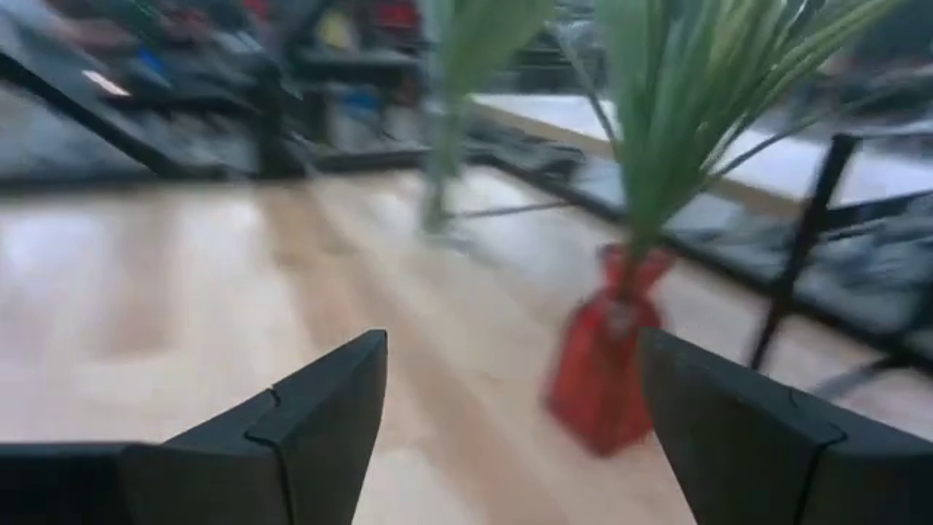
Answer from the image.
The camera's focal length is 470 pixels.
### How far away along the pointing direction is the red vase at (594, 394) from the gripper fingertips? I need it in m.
0.124

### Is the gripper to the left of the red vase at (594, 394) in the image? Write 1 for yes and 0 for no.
1

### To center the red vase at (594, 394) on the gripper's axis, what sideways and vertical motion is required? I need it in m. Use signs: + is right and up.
0.059, -0.103

